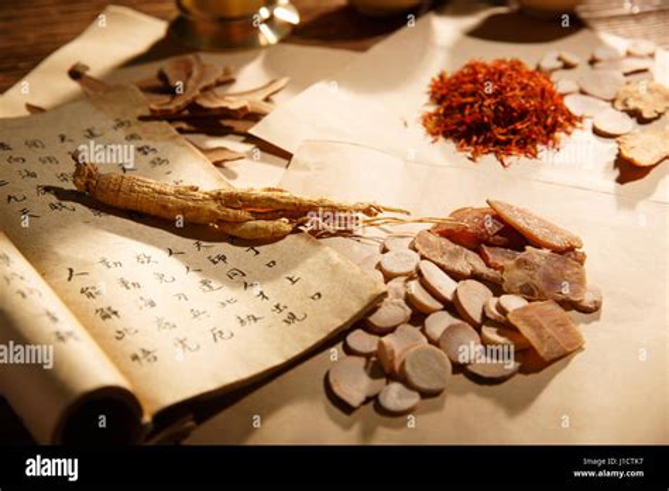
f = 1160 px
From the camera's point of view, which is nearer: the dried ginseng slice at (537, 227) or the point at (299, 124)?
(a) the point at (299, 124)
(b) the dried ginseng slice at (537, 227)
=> (b) the dried ginseng slice at (537, 227)
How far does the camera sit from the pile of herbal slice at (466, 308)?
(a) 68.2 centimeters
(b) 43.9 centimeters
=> (a) 68.2 centimeters
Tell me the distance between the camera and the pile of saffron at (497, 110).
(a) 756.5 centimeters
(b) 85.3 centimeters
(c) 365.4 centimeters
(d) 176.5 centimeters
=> (b) 85.3 centimeters
